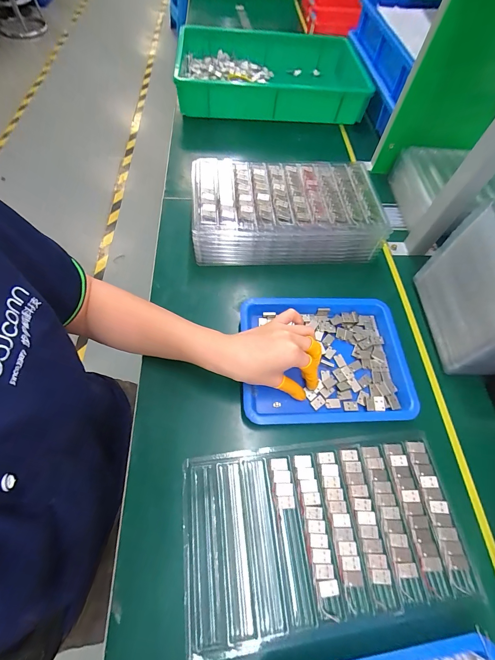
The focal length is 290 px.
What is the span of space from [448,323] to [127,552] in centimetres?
48.7

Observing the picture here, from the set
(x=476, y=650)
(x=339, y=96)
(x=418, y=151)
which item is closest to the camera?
(x=476, y=650)

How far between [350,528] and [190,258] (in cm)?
42.4

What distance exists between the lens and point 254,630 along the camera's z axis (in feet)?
0.874

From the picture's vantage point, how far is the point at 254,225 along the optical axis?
427mm

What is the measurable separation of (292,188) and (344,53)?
606 mm

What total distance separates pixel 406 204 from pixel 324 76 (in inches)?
20.34

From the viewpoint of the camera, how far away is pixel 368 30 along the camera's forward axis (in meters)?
0.656

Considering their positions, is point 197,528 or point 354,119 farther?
point 354,119

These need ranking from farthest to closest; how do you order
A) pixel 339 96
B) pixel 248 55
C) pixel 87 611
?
1. pixel 248 55
2. pixel 339 96
3. pixel 87 611

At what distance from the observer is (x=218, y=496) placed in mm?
319

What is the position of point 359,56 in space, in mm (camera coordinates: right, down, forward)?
(280, -685, 729)

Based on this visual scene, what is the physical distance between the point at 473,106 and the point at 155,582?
33.36 inches

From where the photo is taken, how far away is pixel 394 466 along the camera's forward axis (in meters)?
0.338

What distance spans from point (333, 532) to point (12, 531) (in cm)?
28.2

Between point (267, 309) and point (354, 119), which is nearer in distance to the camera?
point (267, 309)

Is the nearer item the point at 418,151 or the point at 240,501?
the point at 240,501

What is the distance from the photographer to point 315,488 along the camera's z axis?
1.060 ft

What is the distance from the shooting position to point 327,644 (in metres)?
0.268

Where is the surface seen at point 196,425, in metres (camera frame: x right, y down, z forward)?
(-0.063, 0.119, 0.364)

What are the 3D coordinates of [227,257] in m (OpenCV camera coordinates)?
(-0.032, -0.114, 0.460)

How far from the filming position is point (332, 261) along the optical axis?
1.585 feet

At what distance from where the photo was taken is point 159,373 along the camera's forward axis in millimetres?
379
